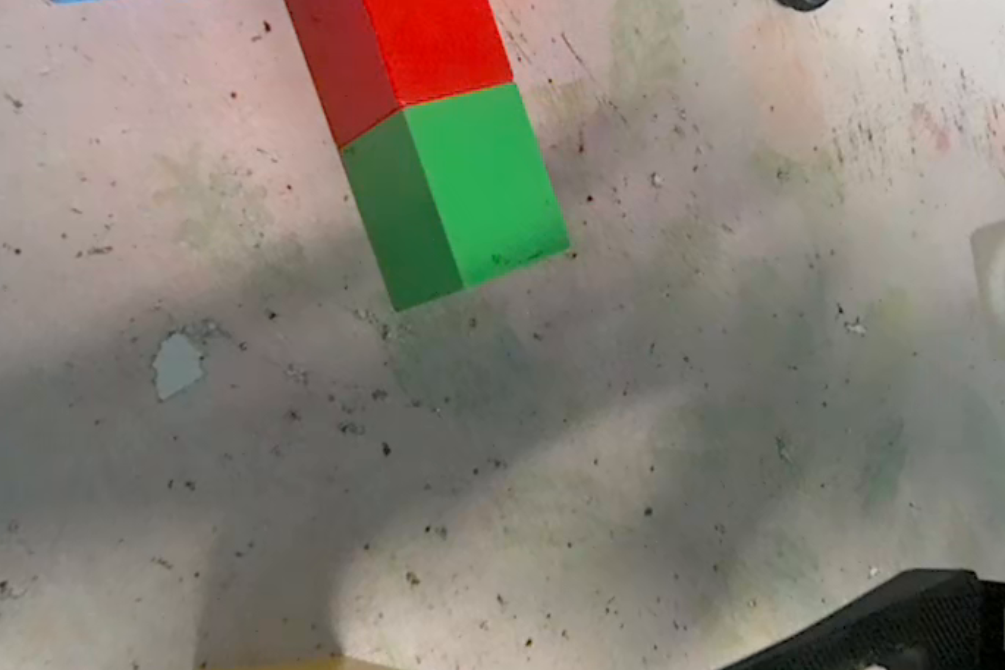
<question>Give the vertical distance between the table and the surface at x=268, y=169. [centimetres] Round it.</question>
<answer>0</answer>
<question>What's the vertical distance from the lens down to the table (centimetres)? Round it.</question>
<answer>21</answer>
